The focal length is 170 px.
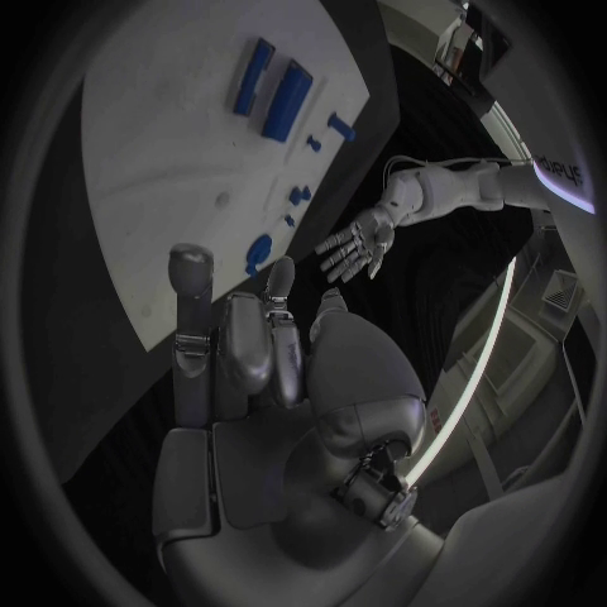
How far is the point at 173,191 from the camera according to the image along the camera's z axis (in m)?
0.109

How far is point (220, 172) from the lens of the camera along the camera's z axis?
0.480 ft

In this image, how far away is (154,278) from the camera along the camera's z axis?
0.143 m

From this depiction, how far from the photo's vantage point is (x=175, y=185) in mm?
108

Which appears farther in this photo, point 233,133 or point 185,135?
point 233,133

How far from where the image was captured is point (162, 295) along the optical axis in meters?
0.183

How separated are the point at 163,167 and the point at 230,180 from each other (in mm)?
73

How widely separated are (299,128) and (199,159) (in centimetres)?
13.8

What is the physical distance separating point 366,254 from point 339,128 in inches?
9.21

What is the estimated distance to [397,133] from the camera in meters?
0.893

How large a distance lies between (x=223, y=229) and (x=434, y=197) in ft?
1.564

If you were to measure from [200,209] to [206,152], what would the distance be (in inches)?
1.82

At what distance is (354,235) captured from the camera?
0.375m

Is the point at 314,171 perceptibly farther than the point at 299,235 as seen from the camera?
No

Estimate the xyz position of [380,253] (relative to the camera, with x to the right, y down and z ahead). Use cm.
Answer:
(16.4, -8.2, 31.8)

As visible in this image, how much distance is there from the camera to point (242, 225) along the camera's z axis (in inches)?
9.38

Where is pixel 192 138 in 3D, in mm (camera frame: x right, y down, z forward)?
(-89, -110, 99)

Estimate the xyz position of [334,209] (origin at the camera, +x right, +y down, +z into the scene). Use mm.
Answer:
(132, -283, 592)

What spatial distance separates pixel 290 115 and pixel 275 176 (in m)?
0.100

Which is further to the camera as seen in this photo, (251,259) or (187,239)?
(251,259)

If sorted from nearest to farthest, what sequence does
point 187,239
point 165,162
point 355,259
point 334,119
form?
point 165,162 < point 187,239 < point 334,119 < point 355,259

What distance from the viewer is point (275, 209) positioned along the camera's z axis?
0.937ft

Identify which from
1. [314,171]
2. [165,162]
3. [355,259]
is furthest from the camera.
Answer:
[355,259]
